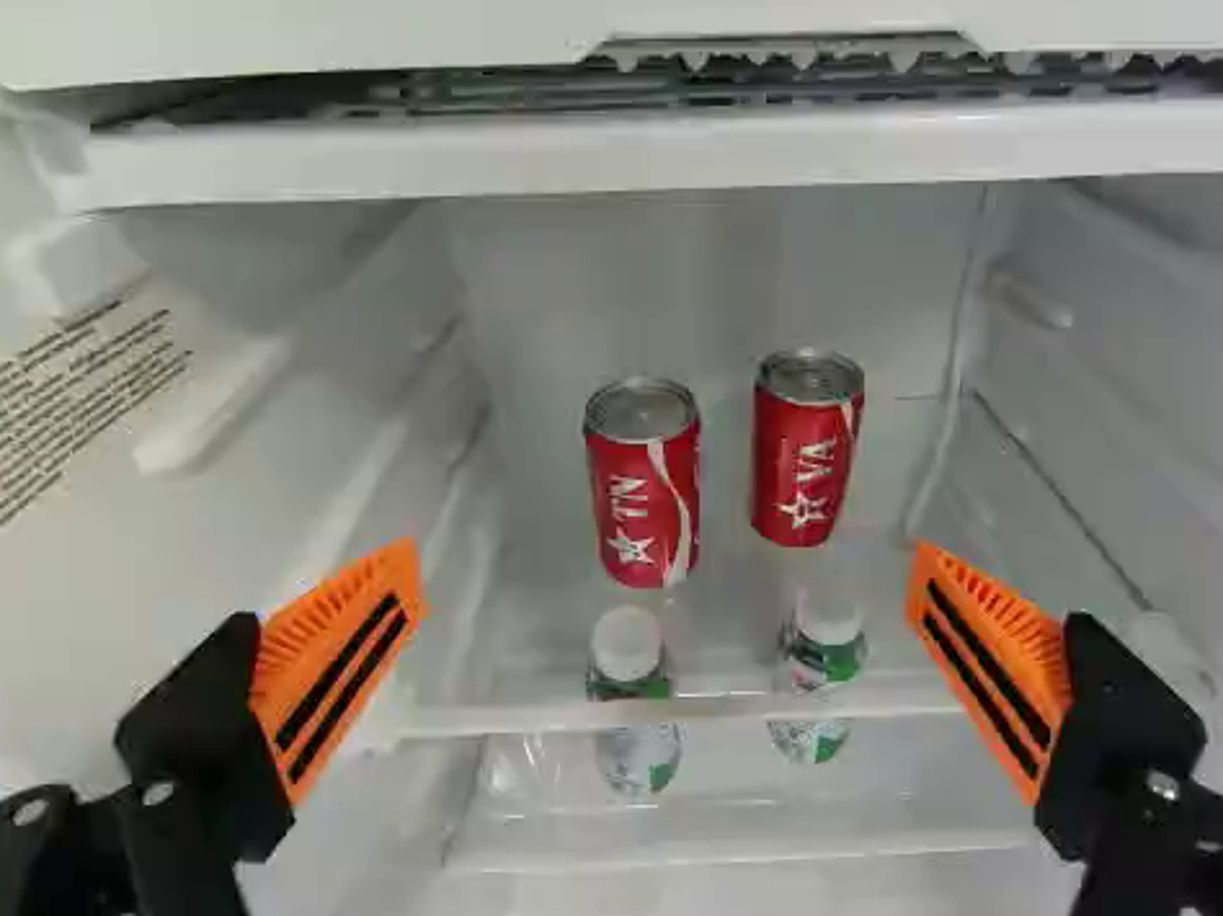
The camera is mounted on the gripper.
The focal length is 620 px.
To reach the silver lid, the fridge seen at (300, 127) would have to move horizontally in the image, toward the right.
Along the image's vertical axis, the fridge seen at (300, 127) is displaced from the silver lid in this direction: up.
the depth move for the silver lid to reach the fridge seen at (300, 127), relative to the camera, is closer
